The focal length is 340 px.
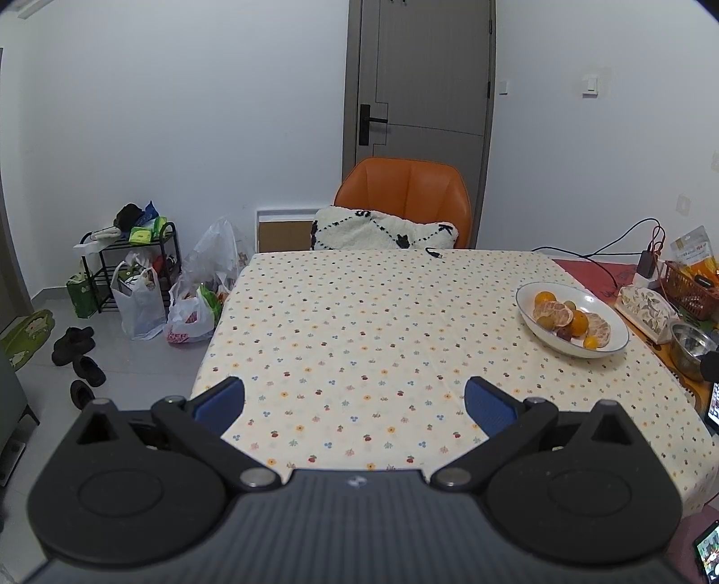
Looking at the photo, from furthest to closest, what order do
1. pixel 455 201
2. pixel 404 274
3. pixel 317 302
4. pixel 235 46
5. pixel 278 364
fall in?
pixel 235 46 > pixel 455 201 > pixel 404 274 > pixel 317 302 > pixel 278 364

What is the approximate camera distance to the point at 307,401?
336 millimetres

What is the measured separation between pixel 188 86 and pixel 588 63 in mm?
1934

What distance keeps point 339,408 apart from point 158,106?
1.930 metres

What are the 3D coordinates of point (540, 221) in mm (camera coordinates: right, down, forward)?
(871, -372, 1382)

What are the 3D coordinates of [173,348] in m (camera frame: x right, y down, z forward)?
(-0.937, 0.246, 1.520)

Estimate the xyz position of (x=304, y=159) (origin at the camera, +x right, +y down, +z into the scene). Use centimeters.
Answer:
(-28.4, -76.5, 169.4)

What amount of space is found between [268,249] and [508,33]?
187.8 centimetres

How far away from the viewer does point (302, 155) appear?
1680 mm

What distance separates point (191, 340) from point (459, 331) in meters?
1.498

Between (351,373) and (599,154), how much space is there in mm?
1266

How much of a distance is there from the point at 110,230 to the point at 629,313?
2238 mm

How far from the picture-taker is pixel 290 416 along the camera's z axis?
31.6 cm

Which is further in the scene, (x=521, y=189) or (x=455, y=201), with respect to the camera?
(x=521, y=189)

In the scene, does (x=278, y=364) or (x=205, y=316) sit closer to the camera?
(x=278, y=364)

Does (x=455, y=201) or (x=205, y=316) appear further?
(x=205, y=316)

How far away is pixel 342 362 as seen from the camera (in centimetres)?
39.2

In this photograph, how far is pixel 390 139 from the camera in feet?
5.547

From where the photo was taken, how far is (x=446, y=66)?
1499 millimetres

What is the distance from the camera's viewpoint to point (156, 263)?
1633mm

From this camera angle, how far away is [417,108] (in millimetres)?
1615

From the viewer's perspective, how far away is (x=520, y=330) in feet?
1.512

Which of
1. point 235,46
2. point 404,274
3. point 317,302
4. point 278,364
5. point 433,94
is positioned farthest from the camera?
point 433,94
